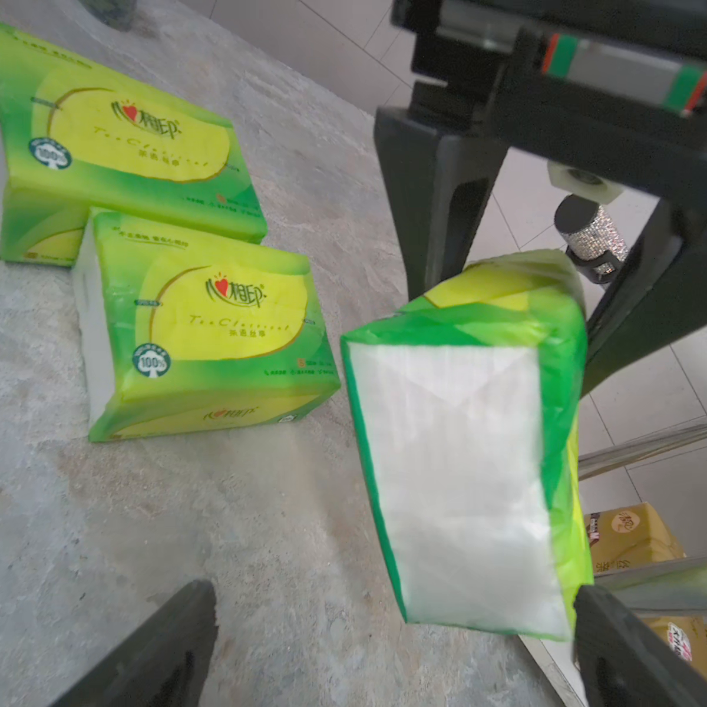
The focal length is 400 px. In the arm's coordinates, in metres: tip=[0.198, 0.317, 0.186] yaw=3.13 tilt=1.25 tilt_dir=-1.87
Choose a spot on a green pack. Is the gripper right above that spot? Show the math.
Green pack: pixel (89, 141)
Going straight down, the gripper lands at: (168, 655)
Gap right in the image ~ -0.135 m
Gap up in the image ~ 0.202 m
Image right, in the arm's axes = (cos(yaw), sin(yaw)) = (cos(3.13), sin(3.13)) = (-1.000, 0.012)
Image up, in the arm's axes = (-sin(yaw), cos(yaw)) = (-0.012, -1.000)
Move = gap right * image right + gap up * image up = -0.135 * (-1.000, 0.012) + 0.202 * (-0.012, -1.000) = (0.133, -0.204) m
Target = tip + move = (0.198, 0.317) + (0.133, -0.204) = (0.331, 0.113) m
Length of the move = sqrt(0.133**2 + (-0.204)**2) = 0.244 m
Lined up (within 0.02 m)? 0.244 >= 0.02, so no
